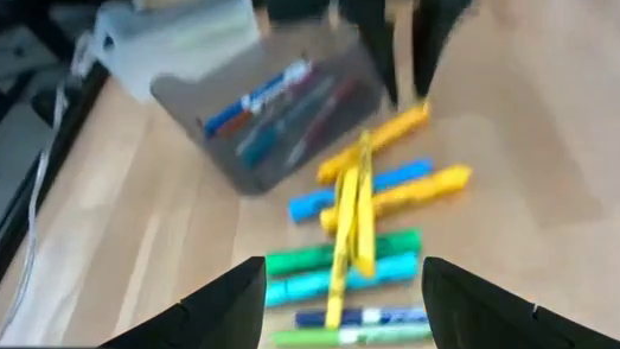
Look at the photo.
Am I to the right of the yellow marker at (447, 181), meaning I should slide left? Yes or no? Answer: no
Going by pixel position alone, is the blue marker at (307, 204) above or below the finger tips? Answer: above
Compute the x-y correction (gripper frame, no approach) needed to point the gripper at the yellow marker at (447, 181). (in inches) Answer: right 3.6 inches and down 1.0 inches
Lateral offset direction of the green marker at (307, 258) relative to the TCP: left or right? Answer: left
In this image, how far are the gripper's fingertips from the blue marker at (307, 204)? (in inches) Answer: 8.1 inches
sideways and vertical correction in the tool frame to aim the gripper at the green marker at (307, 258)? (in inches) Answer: left 0.6 inches and down 3.0 inches
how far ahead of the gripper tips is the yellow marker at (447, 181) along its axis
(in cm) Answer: 18.7 centimeters
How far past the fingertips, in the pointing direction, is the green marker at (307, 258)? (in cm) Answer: 15.5 centimeters
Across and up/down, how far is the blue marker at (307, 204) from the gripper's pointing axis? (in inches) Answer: left 0.6 inches and down 1.9 inches
